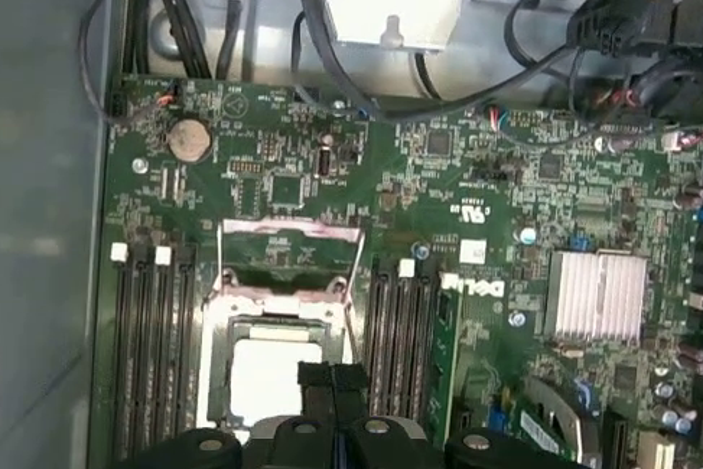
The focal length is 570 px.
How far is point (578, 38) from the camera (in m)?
0.24
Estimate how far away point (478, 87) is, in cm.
30.3
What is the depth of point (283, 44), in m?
0.30
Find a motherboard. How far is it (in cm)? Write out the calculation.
Location: (500, 277)
Edges: (100, 272), (688, 307)
Size in the image = sqrt((688 - 100)**2 + (307 - 272)**2) = 589 px
Real size ~ 30.5 cm
Depth = focal length * real size / size in the image = 570 * 30.5 / 589 = 29.5 cm
